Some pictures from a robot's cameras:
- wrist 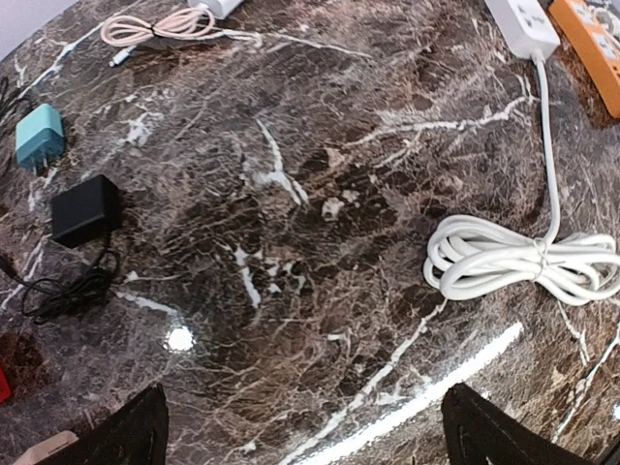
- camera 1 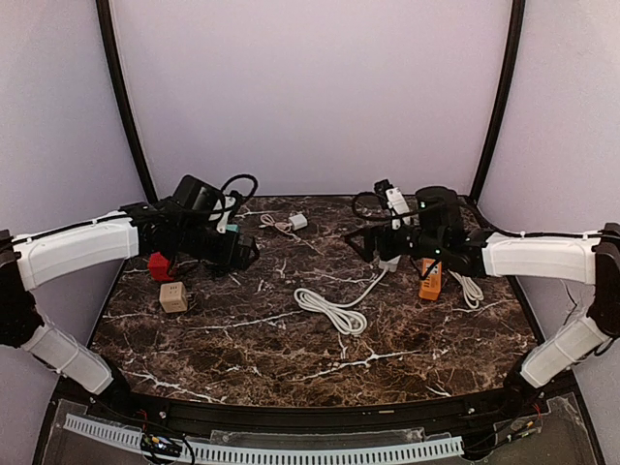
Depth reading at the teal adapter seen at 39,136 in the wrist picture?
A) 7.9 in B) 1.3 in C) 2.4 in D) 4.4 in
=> A
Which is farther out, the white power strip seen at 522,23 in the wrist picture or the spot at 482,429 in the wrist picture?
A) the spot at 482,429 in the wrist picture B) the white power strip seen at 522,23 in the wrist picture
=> B
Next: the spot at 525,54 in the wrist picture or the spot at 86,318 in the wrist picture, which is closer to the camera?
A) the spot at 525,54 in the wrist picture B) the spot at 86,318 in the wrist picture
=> B
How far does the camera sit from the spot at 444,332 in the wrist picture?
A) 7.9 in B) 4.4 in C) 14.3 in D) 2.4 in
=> A
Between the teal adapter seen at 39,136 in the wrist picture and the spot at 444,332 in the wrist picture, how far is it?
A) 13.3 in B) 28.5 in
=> A
